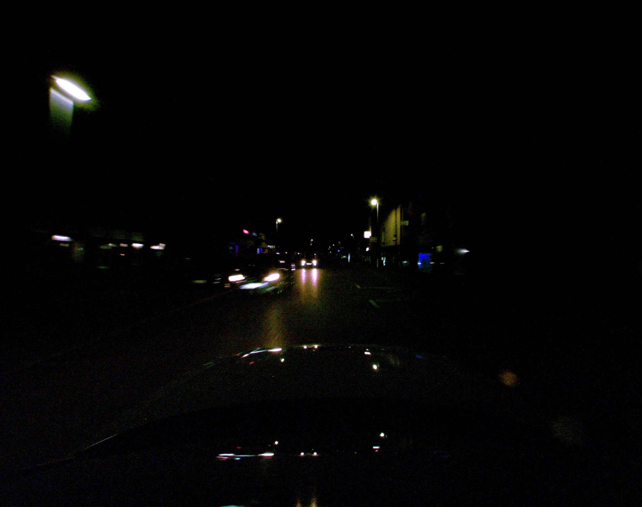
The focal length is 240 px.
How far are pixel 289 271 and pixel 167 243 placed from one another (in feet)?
42.6

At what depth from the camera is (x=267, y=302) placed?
7.87 meters

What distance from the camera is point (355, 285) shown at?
1184 cm

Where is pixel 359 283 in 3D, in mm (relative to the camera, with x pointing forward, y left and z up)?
(12497, -1772, -1624)

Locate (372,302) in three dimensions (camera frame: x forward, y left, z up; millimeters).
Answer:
(7537, -1468, -1575)

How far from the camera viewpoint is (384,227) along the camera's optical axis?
83.4 ft

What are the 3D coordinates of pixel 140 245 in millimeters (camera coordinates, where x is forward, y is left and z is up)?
(16269, 12526, 442)

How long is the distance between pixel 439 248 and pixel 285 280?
889cm

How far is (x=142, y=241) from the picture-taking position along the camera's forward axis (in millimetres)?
16252

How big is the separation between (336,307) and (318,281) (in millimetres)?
6852

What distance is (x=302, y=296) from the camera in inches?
353

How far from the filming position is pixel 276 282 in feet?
30.2

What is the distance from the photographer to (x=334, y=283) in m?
12.7

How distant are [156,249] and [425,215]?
22020 millimetres

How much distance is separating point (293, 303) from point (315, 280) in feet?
23.5

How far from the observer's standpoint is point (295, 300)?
8.08 meters

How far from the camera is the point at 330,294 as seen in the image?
30.3 feet

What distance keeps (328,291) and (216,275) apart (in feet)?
15.8
